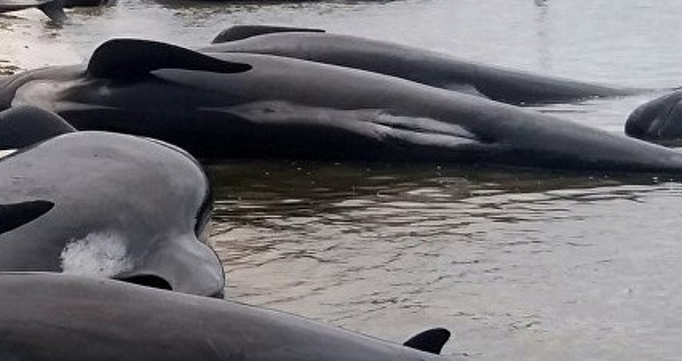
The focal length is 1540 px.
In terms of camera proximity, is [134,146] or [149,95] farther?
[149,95]

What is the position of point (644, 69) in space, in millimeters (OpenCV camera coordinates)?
(2871, -1060, 15046)

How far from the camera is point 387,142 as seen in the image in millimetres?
8742

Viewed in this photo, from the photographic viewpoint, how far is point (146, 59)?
839 centimetres

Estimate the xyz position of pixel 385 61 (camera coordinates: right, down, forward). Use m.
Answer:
(0.28, -0.76, 9.88)

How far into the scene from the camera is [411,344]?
4497 mm

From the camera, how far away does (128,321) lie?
13.0 ft

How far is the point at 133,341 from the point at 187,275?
1.70 metres

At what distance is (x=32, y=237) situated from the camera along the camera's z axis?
5.52m

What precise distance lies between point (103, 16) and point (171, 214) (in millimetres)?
12014

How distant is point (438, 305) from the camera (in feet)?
20.3

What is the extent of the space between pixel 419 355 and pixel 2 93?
205 inches

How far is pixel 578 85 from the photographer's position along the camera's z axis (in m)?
11.7

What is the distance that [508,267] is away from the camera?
6837mm

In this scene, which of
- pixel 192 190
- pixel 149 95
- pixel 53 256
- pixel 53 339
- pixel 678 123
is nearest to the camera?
pixel 53 339

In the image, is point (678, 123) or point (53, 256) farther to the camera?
point (678, 123)

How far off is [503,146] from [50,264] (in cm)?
395

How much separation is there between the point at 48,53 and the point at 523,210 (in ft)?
23.5

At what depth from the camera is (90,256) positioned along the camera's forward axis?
564cm

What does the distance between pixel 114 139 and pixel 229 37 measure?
3.76m

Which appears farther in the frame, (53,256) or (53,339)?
(53,256)

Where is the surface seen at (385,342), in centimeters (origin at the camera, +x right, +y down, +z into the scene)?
(12, 45, 432)

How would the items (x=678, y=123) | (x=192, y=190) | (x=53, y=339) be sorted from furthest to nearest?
(x=678, y=123)
(x=192, y=190)
(x=53, y=339)
